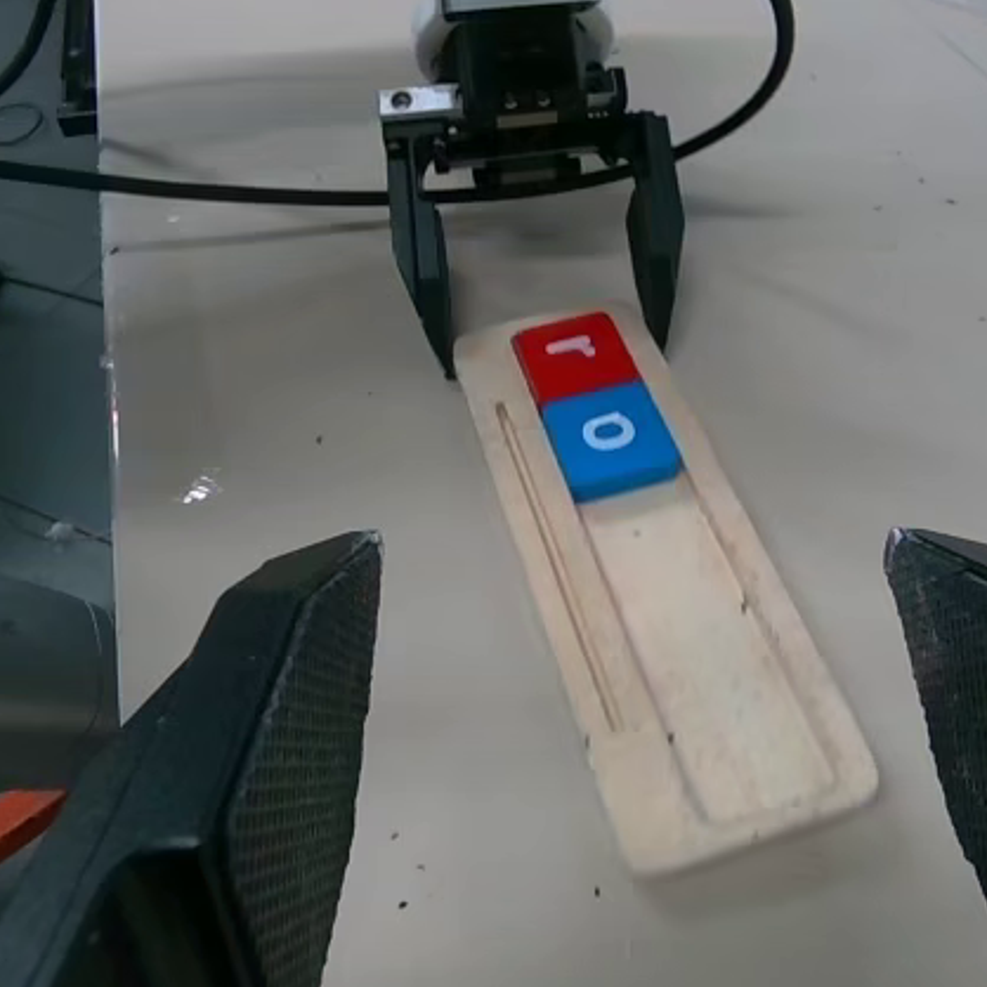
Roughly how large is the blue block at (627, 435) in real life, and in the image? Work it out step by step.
Actual size ≈ 3.2 cm
Endpoints: (558, 455), (665, 425)
Apparent size = √((665 − 558)² + (455 − 425)²) = 111 px
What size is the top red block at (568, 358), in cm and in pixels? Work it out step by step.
Actual size ≈ 3.2 cm
Endpoints: (523, 370), (623, 344)
Apparent size = √((623 − 523)² + (370 − 344)²) = 103 px
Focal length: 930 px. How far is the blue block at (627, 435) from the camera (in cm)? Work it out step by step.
Depth = focal length × actual size / apparent size = 930 × 3.2 / 111 = 26.8 cm
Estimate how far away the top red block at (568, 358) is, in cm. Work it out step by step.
Depth = focal length × actual size / apparent size = 930 × 3.2 / 103 = 28.9 cm
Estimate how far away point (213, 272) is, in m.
0.310
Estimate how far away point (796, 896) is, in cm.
19.3
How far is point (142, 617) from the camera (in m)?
0.227
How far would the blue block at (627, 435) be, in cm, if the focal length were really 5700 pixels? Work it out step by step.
Depth = focal length × actual size / apparent size = 5700 × 3.2 / 111 = 164.3 cm
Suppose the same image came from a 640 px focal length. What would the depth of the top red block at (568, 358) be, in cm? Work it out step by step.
Depth = focal length × actual size / apparent size = 640 × 3.2 / 103 = 19.9 cm
